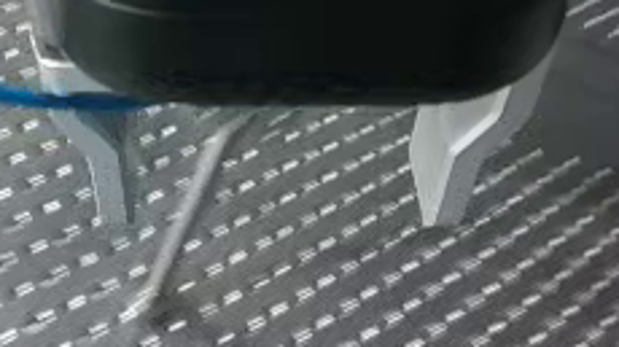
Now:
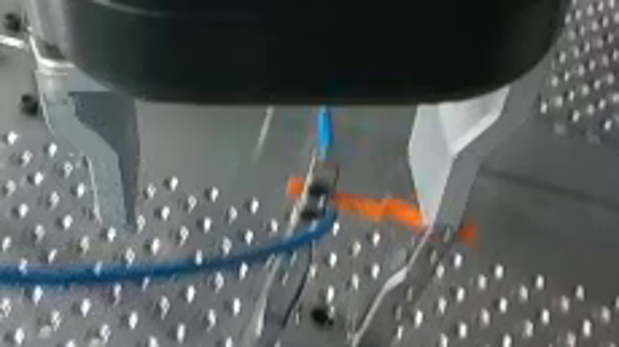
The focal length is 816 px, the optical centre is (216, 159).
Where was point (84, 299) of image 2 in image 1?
[29, 119]
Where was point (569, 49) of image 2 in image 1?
out of view
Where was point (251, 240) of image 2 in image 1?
hidden
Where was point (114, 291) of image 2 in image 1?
[57, 114]
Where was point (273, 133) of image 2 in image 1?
out of view
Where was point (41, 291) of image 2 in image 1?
out of view
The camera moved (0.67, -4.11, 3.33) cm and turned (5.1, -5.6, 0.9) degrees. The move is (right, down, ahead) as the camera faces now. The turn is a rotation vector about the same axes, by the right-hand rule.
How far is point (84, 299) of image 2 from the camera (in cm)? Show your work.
In image 1: (29, 119)
Lens distortion: small
Without the rotation = (29, 119) rotated by (-5.1, 5.6, -0.9) degrees = (111, 194)
Parallax in y = 194 - 299 = -105 px
Pixels from centre = 194 - 159 = 35 px
Depth = (focal length · move down - pixels from centre · move ahead) / parallax = (816 · (-4.11) - 35 · 3.33) / (-105) = (-3353.76 - 116.55) / (-105) = -3470.31 / (-105) = 33.1 cm
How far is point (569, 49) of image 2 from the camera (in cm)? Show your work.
In image 1: out of view, so can't triangulate
Estimated depth ≈ 54.5 cm
